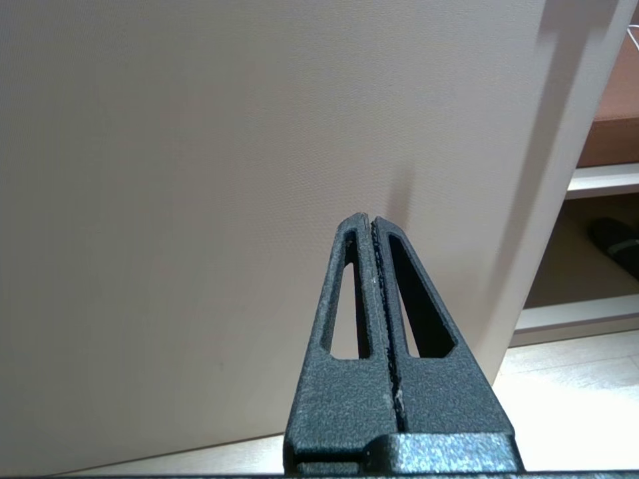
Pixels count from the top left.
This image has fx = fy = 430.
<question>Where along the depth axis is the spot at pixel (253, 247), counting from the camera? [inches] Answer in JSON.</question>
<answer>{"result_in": 20.8}</answer>
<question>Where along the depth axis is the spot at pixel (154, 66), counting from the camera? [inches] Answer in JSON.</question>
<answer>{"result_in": 15.1}</answer>
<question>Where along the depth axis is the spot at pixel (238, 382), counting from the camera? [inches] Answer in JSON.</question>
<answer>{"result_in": 27.6}</answer>
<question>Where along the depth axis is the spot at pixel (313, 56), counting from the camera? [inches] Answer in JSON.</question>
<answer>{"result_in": 15.6}</answer>
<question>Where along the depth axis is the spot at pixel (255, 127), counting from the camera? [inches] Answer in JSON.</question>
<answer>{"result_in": 17.0}</answer>
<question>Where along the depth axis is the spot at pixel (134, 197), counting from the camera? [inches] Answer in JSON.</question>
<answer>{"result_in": 18.2}</answer>
